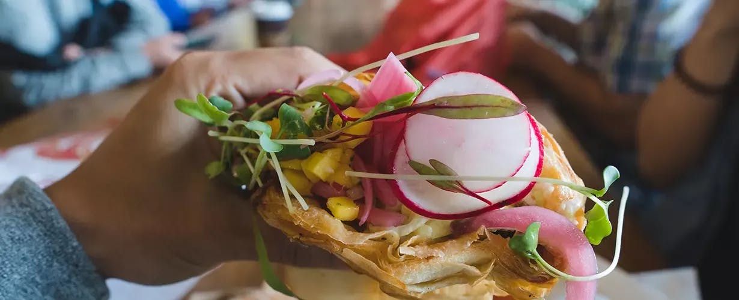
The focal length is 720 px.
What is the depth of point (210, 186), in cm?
26.8
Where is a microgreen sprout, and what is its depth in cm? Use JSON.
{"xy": [532, 239], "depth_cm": 18.5}
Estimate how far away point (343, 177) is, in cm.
20.9
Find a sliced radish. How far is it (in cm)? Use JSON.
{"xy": [462, 202], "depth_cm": 20.2}
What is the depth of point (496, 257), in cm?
19.7
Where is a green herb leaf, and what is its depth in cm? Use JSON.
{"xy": [473, 107], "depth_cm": 18.8}
